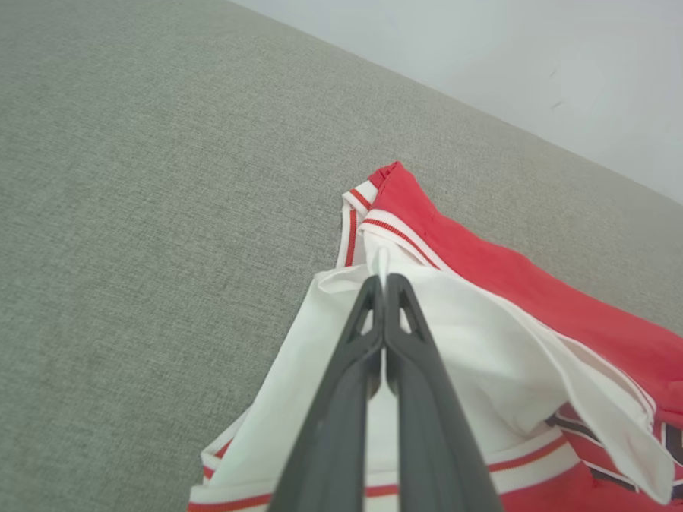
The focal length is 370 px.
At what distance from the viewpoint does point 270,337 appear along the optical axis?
0.17 metres

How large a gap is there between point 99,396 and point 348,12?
1.857 ft

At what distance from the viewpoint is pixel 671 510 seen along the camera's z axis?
152 mm

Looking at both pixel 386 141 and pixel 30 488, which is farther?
pixel 386 141

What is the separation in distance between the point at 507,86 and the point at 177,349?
586 millimetres

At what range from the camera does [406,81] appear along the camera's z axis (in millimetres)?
373

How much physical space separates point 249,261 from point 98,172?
0.09 meters

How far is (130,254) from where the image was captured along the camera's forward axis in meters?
0.18

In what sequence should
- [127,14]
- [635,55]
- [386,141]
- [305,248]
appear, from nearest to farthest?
[305,248] → [386,141] → [127,14] → [635,55]

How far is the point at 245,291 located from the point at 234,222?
41mm

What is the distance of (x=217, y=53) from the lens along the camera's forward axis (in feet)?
1.01

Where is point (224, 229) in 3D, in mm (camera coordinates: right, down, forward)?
(-60, -14, 200)

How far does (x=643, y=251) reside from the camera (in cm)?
29.5

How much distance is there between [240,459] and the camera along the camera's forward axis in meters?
0.14

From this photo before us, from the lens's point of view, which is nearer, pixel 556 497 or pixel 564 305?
pixel 556 497

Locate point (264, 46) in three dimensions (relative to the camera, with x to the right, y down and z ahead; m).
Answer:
(-0.067, -0.185, 0.340)

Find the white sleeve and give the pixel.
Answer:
(501, 352)

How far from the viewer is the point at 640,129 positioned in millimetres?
537
